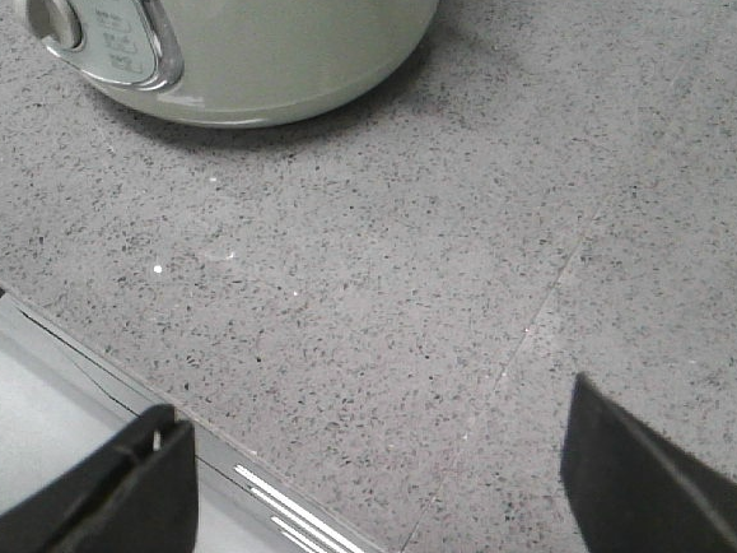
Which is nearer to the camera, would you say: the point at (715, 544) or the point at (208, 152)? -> point at (715, 544)
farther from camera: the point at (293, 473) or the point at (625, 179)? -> point at (625, 179)
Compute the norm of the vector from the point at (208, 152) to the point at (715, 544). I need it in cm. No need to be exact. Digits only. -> 34
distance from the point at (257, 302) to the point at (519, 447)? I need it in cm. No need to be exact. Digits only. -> 14
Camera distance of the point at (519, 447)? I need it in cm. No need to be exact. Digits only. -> 28
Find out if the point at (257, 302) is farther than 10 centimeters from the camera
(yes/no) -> yes
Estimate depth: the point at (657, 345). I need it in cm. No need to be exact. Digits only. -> 31
